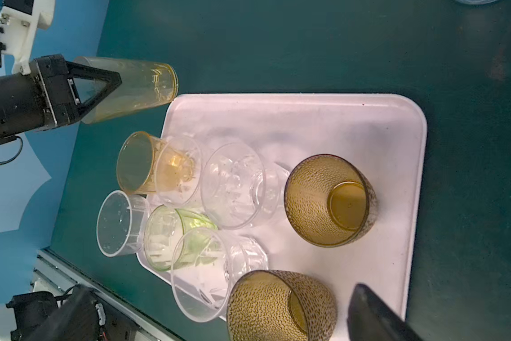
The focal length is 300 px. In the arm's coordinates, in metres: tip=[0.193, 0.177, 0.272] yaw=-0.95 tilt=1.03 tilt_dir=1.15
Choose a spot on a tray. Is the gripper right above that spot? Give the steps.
Tray: at (371, 128)
Where the gripper would land: (392, 271)
Error right in the image ≈ 0.007 m, after correcting for the viewing angle (in raw pixels, the point is left of the landing spot)
Error up in the image ≈ 0.132 m
Image right, in the arm's axes = (cos(yaw), sin(yaw)) = (cos(-0.95), sin(-0.95)) = (0.582, -0.813)
Image up, in the arm's axes = (-sin(yaw), cos(yaw)) = (0.813, 0.582)
Move = error right * image right + error up * image up = 0.007 * (0.582, -0.813) + 0.132 * (0.813, 0.582) = (0.111, 0.071) m
Target = tip + move = (0.193, 0.177) + (0.111, 0.071) = (0.304, 0.248) m
Distance to move = sqrt(0.111^2 + 0.071^2) = 0.132 m
Lined up (within 0.02 m)? 0.132 >= 0.02, so no
